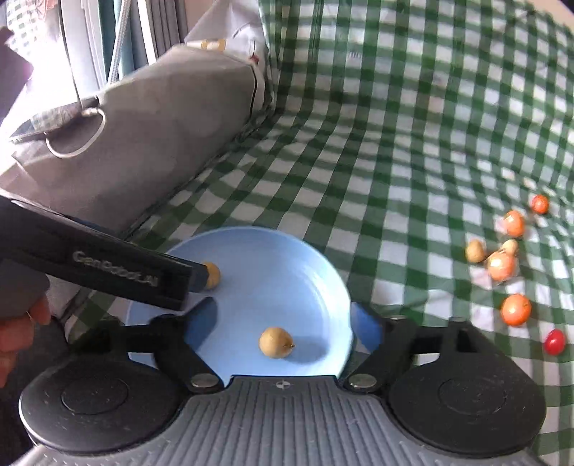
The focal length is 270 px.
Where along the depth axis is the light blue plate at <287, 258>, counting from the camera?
26.5 centimeters
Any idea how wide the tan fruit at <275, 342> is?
2.7 centimeters
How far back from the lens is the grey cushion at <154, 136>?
28.9 centimeters
